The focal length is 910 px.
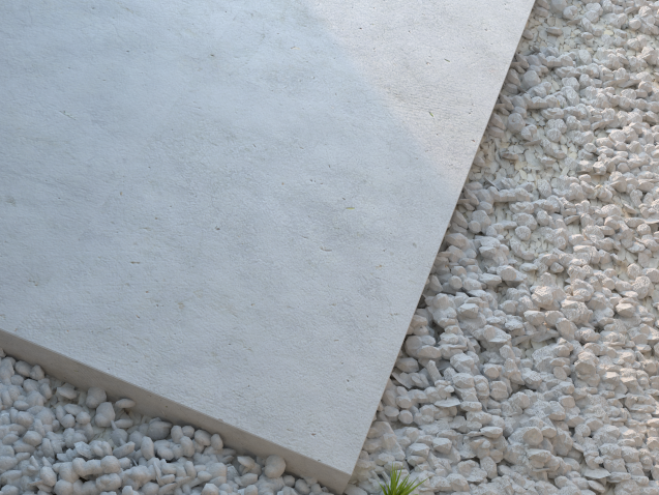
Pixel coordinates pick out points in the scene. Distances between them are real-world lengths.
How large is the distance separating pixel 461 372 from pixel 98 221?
93 centimetres

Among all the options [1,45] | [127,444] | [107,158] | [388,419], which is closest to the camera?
[127,444]

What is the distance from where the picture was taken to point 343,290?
2.19 m

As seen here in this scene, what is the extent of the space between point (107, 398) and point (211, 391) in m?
0.24

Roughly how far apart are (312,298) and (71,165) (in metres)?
0.66

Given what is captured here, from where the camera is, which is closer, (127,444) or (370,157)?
(127,444)

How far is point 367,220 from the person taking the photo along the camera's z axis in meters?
2.35

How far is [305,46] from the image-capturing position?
2.71m

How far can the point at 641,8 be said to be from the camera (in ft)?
11.0

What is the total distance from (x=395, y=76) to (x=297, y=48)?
0.94 ft

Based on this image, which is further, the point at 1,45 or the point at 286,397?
the point at 1,45

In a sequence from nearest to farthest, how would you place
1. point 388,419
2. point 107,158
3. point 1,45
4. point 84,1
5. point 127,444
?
point 127,444, point 388,419, point 107,158, point 1,45, point 84,1

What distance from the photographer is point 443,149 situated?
257cm

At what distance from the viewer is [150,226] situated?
2.20m

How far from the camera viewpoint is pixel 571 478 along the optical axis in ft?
6.85

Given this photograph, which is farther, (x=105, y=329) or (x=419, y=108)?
(x=419, y=108)

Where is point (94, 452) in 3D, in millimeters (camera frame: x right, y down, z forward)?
(-485, 419, 1867)

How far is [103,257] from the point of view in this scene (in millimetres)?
2117

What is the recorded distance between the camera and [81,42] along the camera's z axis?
253 cm

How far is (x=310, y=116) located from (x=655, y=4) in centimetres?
155

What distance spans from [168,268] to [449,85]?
3.52ft

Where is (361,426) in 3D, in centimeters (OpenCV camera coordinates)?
(7, 39, 197)

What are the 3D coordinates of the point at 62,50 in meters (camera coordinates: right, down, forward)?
(-0.69, -0.50, 2.50)
